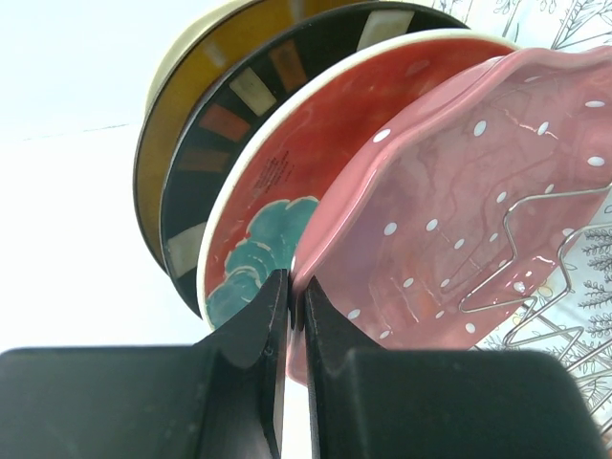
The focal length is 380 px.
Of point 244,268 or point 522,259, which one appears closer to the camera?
point 244,268

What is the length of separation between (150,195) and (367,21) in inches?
5.62

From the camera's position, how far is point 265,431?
3.09 inches

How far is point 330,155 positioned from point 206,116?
5.7cm

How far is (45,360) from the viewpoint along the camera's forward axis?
0.033m

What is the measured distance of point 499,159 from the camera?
18.0 centimetres

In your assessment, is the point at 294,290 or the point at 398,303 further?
the point at 398,303

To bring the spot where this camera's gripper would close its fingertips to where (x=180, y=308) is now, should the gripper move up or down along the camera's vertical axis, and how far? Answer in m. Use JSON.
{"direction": "down", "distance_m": 0.068}

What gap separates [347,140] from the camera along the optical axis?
0.165 m

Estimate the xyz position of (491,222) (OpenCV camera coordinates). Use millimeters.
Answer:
(105, -6, 203)

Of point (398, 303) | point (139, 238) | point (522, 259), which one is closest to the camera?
point (398, 303)

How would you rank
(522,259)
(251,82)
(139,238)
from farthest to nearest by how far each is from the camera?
1. (139,238)
2. (522,259)
3. (251,82)

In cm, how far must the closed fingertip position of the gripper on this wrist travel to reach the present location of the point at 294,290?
2.1

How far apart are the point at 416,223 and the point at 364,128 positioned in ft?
0.164

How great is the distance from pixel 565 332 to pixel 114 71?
0.458 m

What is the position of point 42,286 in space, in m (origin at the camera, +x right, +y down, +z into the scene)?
(-0.261, 0.055, 0.378)

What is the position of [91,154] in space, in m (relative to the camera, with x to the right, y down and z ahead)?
(-0.246, -0.093, 0.441)

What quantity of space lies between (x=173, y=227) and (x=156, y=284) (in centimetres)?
26.4

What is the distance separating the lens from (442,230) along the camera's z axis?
0.187 meters

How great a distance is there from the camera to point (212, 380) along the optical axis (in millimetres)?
42

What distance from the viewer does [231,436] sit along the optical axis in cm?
5.5

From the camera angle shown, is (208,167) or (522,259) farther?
(522,259)

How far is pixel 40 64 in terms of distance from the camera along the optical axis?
337 mm

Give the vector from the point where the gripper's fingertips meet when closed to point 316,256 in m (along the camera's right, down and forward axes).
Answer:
(0.008, -0.010, -0.022)

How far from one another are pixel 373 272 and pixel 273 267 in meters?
0.050

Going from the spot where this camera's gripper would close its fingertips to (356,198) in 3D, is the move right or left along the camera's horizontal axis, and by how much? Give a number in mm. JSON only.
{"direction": "right", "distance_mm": 21}

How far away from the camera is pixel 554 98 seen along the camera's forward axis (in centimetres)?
16.0
